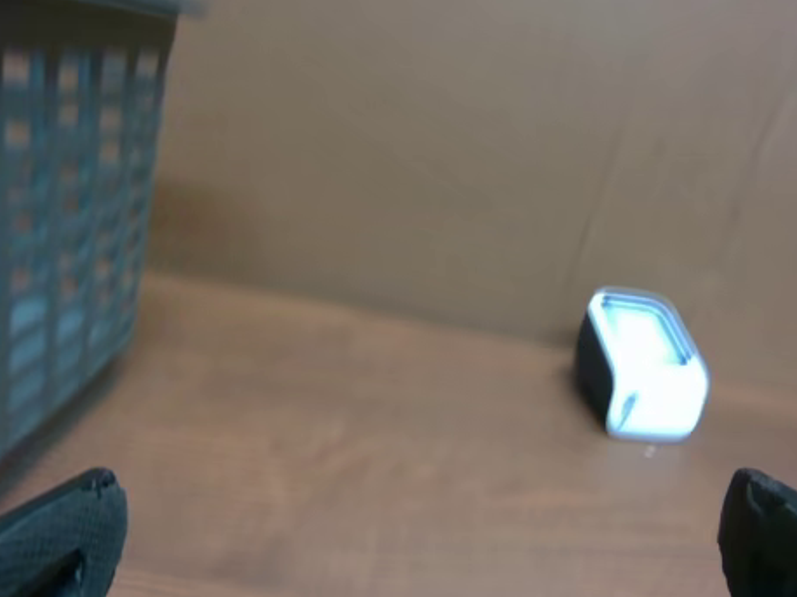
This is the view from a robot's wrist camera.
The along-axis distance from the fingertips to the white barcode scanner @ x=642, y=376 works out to 0.335 meters.
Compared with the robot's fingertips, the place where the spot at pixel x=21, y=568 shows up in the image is lower.
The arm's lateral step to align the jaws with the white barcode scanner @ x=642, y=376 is 0.195 meters right.
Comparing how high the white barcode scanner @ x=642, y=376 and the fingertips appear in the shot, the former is higher.
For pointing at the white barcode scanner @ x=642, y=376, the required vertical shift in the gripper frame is down.
